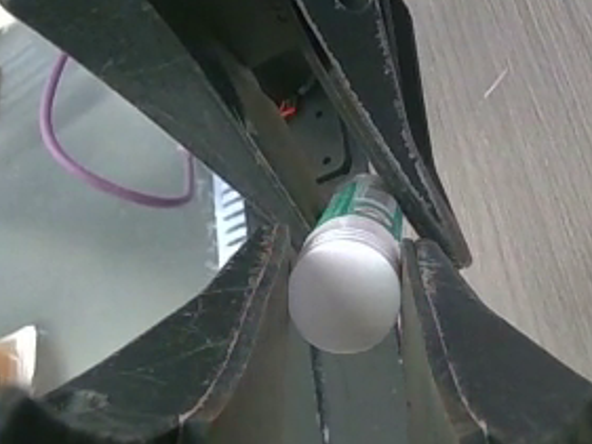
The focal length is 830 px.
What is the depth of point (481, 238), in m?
0.500
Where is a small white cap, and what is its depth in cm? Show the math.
Pixel: (344, 285)
Edge pixels: (344, 238), (344, 352)
Apparent span = 352 - 238 = 114 px
Actual span ≈ 2.0 cm
Depth = focal length · actual span / apparent span = 830 · 2.0 / 114 = 14.6 cm
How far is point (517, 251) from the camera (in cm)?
48.5
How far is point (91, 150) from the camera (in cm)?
72.5
